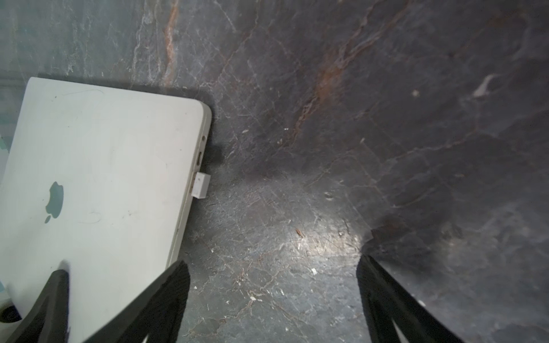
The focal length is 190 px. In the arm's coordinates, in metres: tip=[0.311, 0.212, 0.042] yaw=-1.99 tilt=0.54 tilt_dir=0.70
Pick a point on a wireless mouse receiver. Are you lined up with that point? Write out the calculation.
Wireless mouse receiver: pixel (202, 185)
Going straight down, the gripper lands at: (294, 241)
Gap right in the picture ≈ -0.063 m
Gap up in the picture ≈ 0.029 m
Picture right, in the arm's axes = (cos(yaw), sin(yaw)) = (cos(-1.99), sin(-1.99)) = (-0.407, -0.913)
Picture up, in the arm's axes = (-sin(yaw), cos(yaw)) = (0.913, -0.407)
Move = gap right × picture right + gap up × picture up = -0.063 × (-0.407, -0.913) + 0.029 × (0.913, -0.407) = (0.052, 0.046) m
Target = tip + move = (0.311, 0.212) + (0.052, 0.046) = (0.363, 0.258) m
Distance to move = √(0.052² + 0.046²) = 0.069 m
Lined up (within 0.02 m)? 0.069 ≥ 0.02, so no
